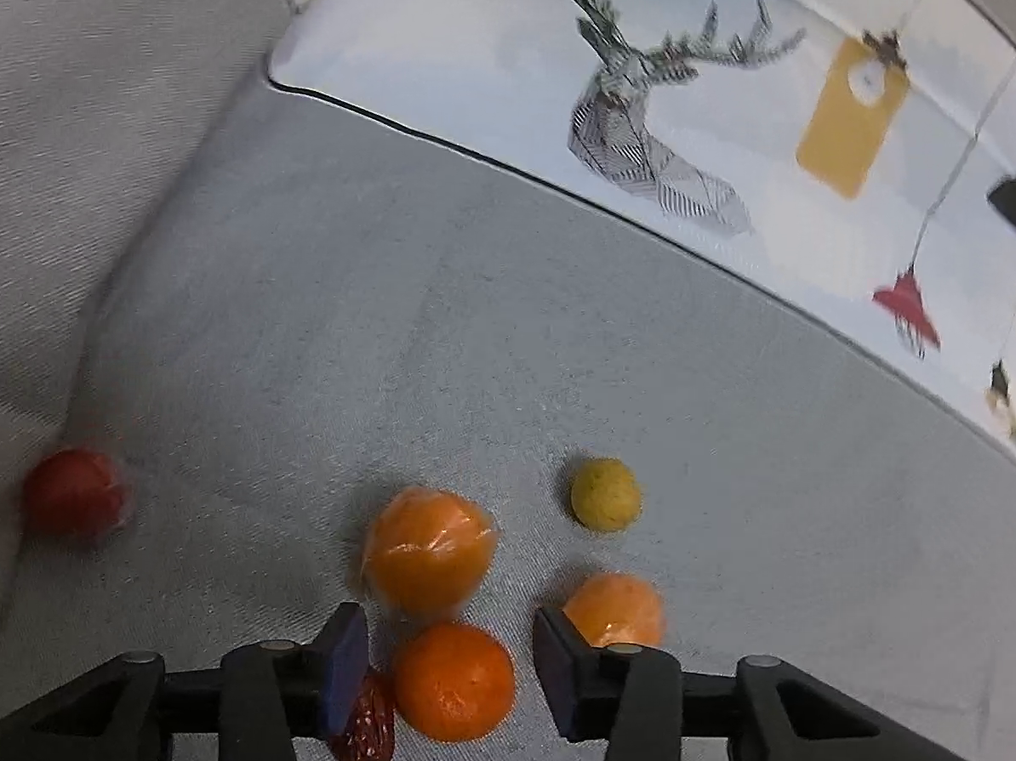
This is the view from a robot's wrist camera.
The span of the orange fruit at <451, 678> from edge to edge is 3.7 cm.
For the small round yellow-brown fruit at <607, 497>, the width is 2.7 cm.
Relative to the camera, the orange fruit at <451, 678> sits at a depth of 17.9 cm.
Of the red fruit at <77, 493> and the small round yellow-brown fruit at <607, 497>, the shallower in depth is the red fruit.
